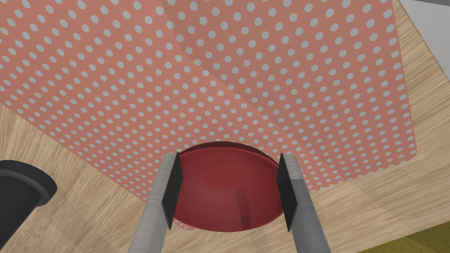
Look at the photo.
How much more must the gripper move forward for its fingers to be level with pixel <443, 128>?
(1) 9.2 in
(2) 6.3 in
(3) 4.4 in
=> 3
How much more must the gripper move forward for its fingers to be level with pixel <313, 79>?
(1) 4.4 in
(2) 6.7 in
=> 1
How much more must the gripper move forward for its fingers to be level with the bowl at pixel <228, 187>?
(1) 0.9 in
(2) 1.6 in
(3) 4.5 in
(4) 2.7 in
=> 3
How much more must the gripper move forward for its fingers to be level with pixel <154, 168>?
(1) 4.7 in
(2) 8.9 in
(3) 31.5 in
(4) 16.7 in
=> 1
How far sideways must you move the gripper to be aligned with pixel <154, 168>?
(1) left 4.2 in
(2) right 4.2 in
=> 1
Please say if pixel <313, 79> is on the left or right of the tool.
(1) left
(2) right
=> 2
